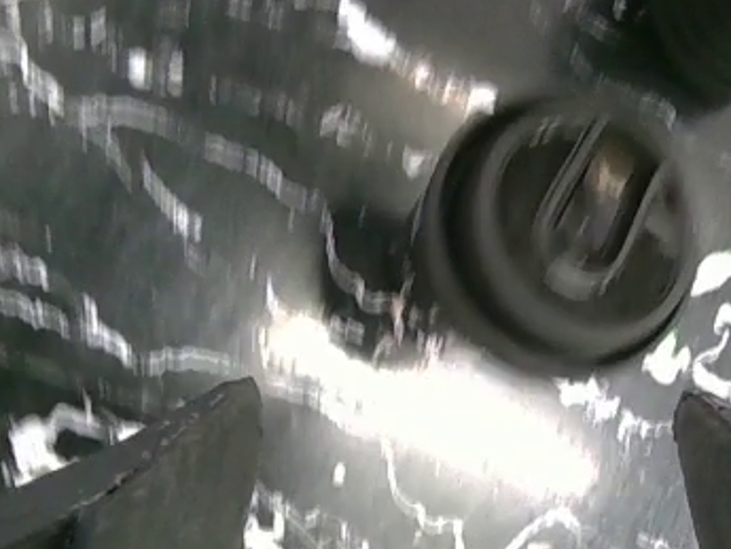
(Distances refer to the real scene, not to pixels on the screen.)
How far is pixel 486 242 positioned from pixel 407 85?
133 millimetres

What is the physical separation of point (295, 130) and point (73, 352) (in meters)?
0.111

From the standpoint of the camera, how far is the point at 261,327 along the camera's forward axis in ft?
1.016

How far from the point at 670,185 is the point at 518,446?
13.7cm

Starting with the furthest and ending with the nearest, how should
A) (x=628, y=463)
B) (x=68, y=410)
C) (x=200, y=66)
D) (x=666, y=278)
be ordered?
(x=628, y=463), (x=200, y=66), (x=68, y=410), (x=666, y=278)

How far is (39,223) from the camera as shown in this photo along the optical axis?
296mm

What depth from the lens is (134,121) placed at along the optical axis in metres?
0.306

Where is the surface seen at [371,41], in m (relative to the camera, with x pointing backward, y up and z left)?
(-0.330, 0.091, -0.003)

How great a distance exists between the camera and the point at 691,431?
136mm

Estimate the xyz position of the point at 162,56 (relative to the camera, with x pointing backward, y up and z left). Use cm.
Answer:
(-31.1, 7.8, 7.2)

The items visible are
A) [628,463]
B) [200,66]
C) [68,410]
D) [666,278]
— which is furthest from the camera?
[628,463]

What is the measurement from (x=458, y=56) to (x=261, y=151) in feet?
0.296

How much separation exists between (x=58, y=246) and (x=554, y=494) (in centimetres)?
20.9

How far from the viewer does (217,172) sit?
0.311m

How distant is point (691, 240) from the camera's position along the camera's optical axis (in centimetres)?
23.4

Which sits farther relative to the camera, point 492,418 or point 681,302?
point 492,418

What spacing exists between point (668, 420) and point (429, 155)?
155 mm

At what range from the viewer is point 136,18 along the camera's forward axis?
310mm

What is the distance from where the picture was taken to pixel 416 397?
32.1cm

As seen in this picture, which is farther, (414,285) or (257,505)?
(414,285)

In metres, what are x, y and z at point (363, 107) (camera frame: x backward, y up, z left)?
(-0.326, 0.065, 0.000)

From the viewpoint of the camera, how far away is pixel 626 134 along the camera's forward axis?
0.234 metres
